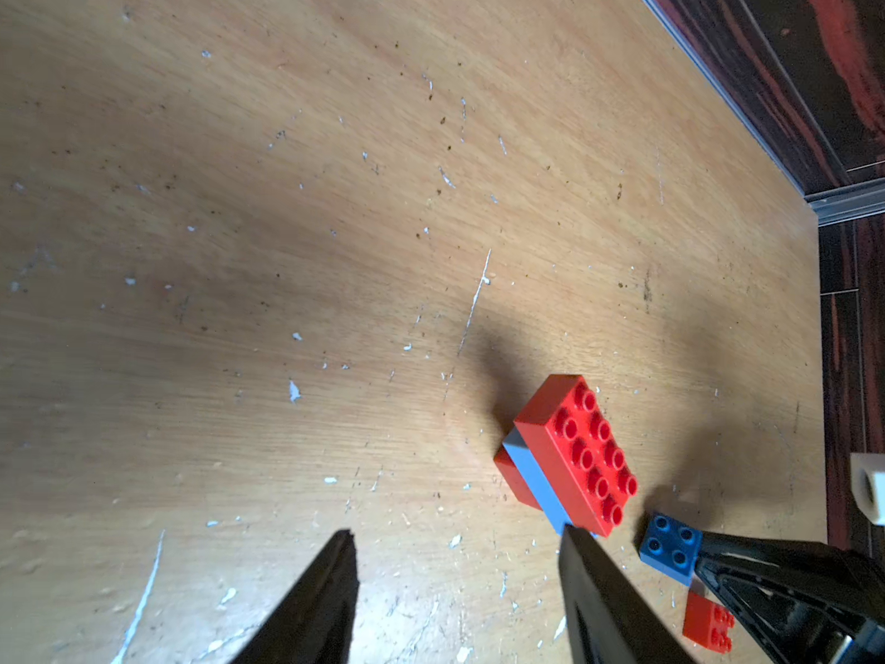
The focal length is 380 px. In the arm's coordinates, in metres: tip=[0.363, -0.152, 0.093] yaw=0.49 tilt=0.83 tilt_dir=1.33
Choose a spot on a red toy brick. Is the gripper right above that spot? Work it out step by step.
Red toy brick: at (564, 428)
Spot straight below the gripper: (452, 546)
Error right in the picture: about 0.071 m
Error up in the picture: about 0.021 m
Picture right, in the arm's axes = (cos(yaw), sin(yaw)) = (cos(0.49), sin(0.49)) = (0.882, 0.471)
Picture up, in the arm's axes = (-sin(yaw), cos(yaw)) = (-0.471, 0.882)
Move = error right * picture right + error up * picture up = 0.071 * (0.882, 0.471) + 0.021 * (-0.471, 0.882) = (0.053, 0.052) m
Goal = tip + move = (0.363, -0.152) + (0.053, 0.052) = (0.416, -0.100) m
Length of the move = sqrt(0.053^2 + 0.052^2) = 0.074 m
Lined up (within 0.02 m)? 0.074 >= 0.02, so no
